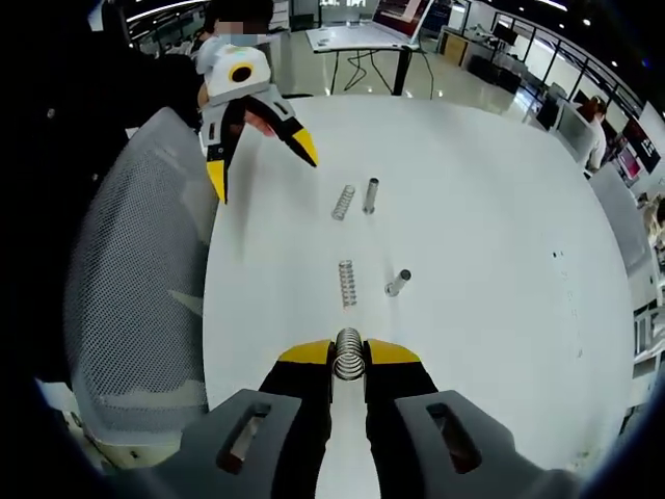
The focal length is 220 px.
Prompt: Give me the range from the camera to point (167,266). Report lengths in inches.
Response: 9

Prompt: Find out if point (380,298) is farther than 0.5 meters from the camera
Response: No

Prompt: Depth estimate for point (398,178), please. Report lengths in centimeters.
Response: 33

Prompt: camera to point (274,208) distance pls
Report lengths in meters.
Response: 0.30

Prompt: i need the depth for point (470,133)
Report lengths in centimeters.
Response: 41

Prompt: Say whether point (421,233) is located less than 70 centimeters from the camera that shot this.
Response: Yes

